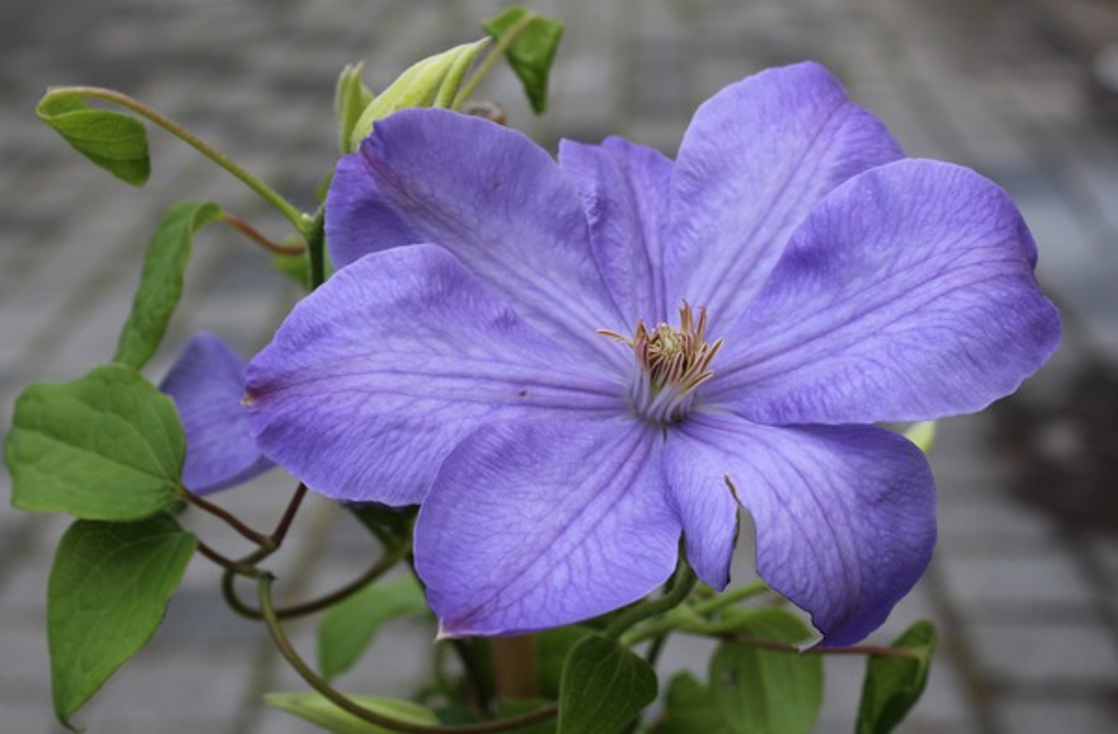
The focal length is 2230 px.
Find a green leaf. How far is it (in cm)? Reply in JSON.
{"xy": [109, 600], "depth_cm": 41.2}
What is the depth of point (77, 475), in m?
0.42
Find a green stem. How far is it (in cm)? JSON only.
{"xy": [194, 144], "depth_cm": 41.0}
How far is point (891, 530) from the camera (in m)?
0.35
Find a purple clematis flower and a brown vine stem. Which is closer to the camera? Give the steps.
Purple clematis flower: at (651, 354), depth ≈ 39.1 cm
Brown vine stem: at (317, 600), depth ≈ 46.5 cm
Compare the depths: 39.1 < 46.5
Closer to the camera: purple clematis flower
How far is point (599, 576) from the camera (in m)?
0.35
